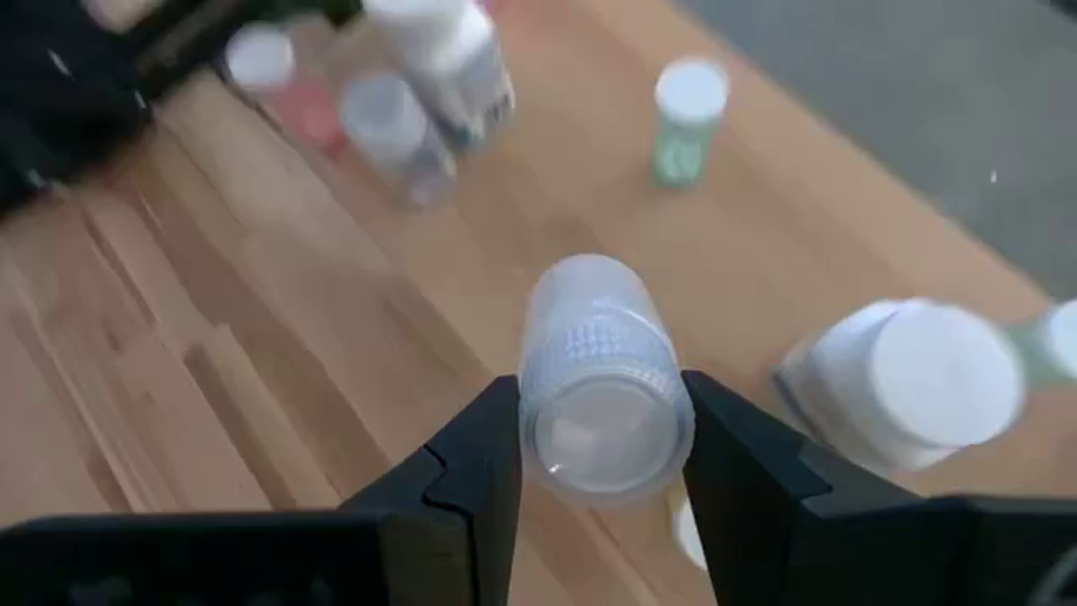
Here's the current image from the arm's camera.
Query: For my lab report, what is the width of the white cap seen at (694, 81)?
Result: 0.026 m
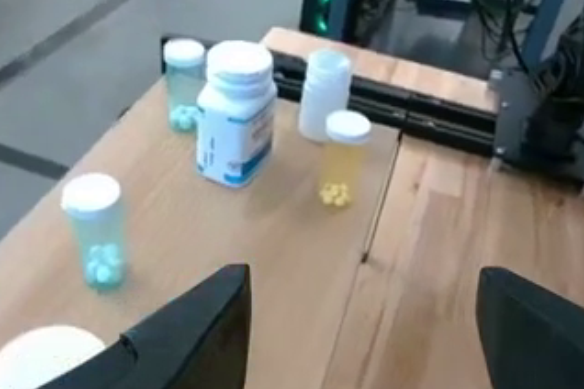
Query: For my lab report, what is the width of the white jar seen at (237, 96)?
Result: 0.044 m
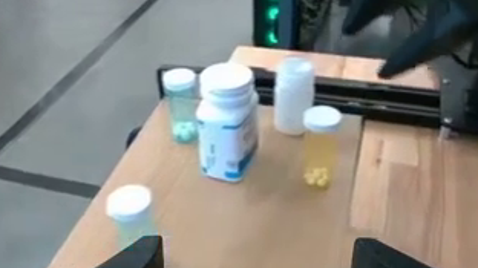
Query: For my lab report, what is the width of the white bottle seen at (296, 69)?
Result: 0.033 m
